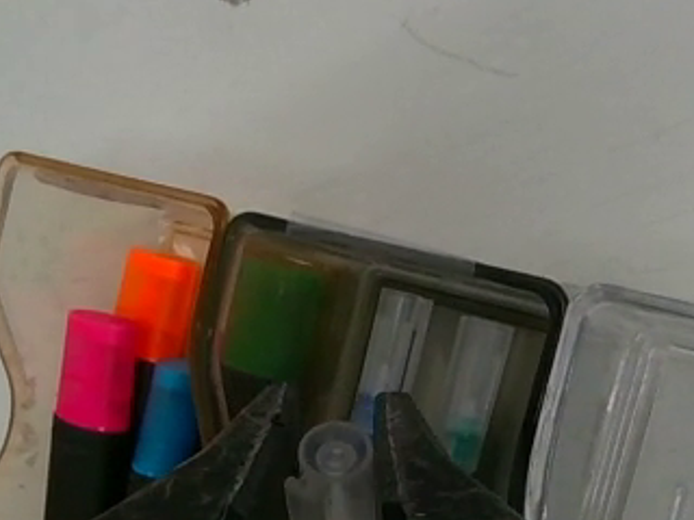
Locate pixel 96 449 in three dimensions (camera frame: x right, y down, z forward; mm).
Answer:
(-74, 56, 249)

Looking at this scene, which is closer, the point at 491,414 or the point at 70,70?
the point at 491,414

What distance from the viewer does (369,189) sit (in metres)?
0.252

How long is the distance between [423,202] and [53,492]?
14.2 cm

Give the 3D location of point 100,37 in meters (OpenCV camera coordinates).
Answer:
(-0.088, -0.079, 0.312)

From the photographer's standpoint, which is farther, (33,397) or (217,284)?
(33,397)

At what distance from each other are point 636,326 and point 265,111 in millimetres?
132

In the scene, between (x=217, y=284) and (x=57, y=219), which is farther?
(x=57, y=219)

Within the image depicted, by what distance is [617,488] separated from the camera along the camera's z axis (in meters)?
0.207

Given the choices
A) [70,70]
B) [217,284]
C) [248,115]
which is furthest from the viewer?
[70,70]

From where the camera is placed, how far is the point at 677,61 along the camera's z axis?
214mm

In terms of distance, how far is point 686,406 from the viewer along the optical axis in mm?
202

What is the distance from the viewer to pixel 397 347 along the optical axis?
23.3 cm

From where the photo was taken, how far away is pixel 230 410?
0.207 m

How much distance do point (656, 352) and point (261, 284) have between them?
0.099 meters

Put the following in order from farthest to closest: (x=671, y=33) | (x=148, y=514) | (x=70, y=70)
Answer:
1. (x=70, y=70)
2. (x=671, y=33)
3. (x=148, y=514)

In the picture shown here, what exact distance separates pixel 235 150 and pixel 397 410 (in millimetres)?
164

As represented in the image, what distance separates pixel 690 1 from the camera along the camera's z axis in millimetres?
215

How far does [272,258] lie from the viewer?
21.1cm

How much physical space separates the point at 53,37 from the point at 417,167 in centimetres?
16.2

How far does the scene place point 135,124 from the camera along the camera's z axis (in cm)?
29.8

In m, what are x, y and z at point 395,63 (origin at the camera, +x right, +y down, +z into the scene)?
(0.014, -0.057, 0.253)

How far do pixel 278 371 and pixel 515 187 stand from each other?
0.272 ft
